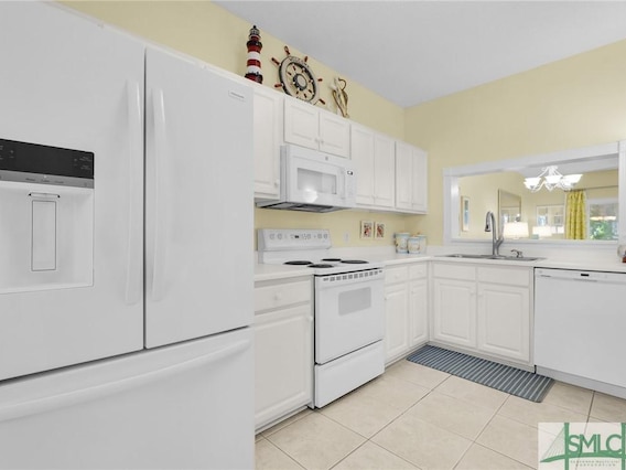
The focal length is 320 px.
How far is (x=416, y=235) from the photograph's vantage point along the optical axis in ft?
13.2

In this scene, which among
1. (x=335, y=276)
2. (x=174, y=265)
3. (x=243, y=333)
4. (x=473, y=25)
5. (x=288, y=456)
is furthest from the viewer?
(x=473, y=25)

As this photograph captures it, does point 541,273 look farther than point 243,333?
Yes

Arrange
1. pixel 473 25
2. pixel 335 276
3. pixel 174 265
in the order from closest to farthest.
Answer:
pixel 174 265 < pixel 335 276 < pixel 473 25

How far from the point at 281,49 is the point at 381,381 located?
9.48 ft

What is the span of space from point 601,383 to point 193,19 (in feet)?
12.8

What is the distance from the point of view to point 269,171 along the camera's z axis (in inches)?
91.9

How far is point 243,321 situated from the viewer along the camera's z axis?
131 centimetres

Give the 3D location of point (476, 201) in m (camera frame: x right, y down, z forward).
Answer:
(2.28, -0.47, 4.64)

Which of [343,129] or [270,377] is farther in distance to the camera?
[343,129]

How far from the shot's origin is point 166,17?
2.09 m

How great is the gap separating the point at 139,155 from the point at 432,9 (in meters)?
2.43

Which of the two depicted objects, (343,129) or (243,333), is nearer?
(243,333)

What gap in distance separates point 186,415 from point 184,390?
0.09 metres

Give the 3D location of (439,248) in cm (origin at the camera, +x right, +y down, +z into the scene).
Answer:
(147, 16, 387)

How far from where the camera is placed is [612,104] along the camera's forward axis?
289 centimetres

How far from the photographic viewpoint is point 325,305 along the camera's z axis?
2148 mm

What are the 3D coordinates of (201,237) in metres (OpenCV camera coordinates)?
(-0.41, 0.01, 1.15)

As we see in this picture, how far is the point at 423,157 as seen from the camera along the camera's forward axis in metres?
3.94

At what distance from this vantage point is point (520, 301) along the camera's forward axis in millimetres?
2830

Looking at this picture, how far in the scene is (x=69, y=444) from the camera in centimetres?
90

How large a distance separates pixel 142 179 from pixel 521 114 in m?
3.67

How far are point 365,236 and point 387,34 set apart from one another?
1.90 meters
